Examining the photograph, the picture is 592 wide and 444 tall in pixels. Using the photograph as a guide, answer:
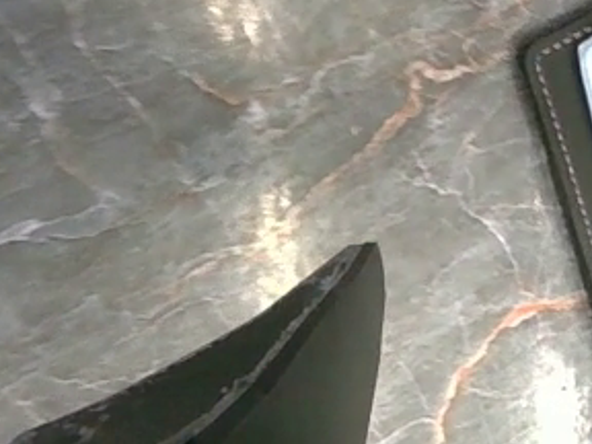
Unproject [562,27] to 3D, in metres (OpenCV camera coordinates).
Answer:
(0.059, -0.044, 0.191)

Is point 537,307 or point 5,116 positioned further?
point 537,307

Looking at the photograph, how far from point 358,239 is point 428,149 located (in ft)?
0.078

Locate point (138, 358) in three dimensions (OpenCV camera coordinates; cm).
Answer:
(-2.7, 2.5, 18.1)

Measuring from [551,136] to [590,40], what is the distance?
0.078 ft

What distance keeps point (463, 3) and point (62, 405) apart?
0.107 meters

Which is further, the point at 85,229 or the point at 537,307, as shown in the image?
the point at 537,307

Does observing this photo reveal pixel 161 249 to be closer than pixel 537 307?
Yes

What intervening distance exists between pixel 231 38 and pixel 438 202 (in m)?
0.057

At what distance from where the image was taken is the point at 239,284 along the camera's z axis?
0.601 ft

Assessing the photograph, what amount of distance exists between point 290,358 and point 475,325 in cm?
11.7

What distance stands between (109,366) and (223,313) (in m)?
0.022

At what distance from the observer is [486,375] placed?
21.3cm

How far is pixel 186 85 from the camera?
0.167m

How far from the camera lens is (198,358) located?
103 mm

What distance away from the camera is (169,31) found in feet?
0.537

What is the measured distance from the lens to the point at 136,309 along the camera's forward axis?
0.177 meters

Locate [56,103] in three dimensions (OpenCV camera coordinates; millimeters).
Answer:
(-38, -20, 161)

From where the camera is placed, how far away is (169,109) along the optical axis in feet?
0.551

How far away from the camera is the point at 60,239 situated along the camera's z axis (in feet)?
0.554

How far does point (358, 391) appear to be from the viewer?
122mm
